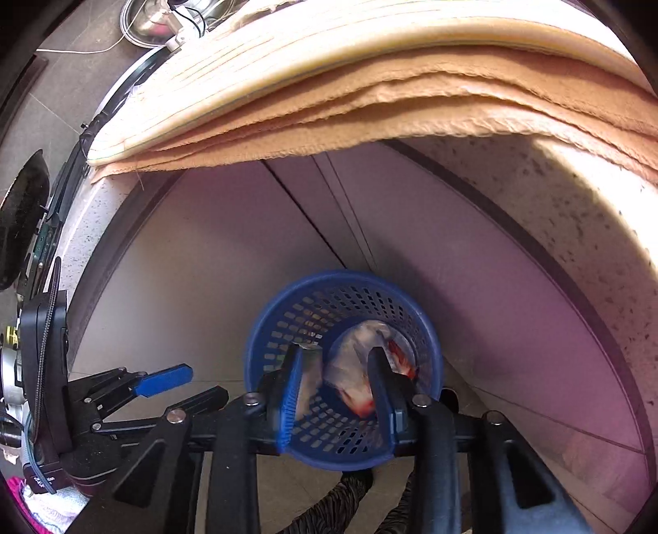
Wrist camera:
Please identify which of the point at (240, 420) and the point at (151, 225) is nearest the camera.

point at (240, 420)

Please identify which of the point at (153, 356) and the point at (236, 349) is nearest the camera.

point at (153, 356)

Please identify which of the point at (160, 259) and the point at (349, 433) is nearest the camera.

point at (160, 259)

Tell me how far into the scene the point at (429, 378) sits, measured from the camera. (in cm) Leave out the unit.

26.7

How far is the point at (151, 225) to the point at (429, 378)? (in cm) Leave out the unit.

35.2

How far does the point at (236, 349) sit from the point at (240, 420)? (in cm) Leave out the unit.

50.5

